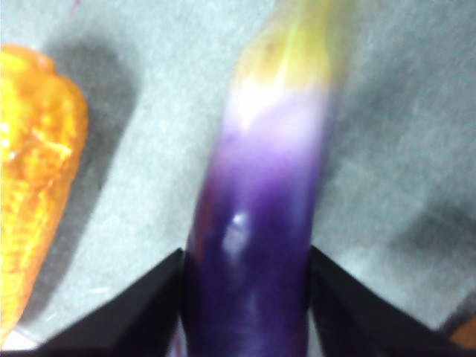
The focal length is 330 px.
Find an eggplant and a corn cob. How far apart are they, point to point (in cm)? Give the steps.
Eggplant: at (253, 245), depth ≈ 9.2 cm
Corn cob: at (30, 172), depth ≈ 10.8 cm
Offset in the image plane ≈ 7.4 cm
Depth offset = 10.8 − 9.2 = 1.6 cm
Distance = √(offset in the image plane² + depth offset²) = √(7.4² + 1.6²) = 7.6 cm
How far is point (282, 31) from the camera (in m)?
0.101
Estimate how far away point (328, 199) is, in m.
0.126
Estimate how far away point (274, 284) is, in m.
0.093
